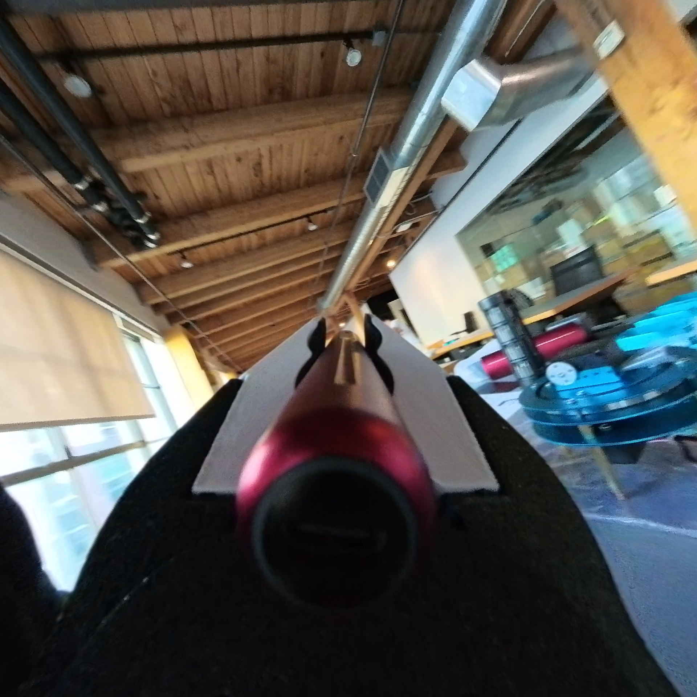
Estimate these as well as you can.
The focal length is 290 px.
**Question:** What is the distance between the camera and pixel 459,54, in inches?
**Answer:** The depth is 90.4in.

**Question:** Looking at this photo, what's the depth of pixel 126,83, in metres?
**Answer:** Maybe 2.087m.

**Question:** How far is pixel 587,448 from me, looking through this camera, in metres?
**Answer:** 0.278m.

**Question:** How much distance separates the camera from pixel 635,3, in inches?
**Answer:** Estimated at 67.1in.

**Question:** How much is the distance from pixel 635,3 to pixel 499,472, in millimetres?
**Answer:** Roughly 3086mm.

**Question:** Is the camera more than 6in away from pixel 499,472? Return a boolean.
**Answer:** False

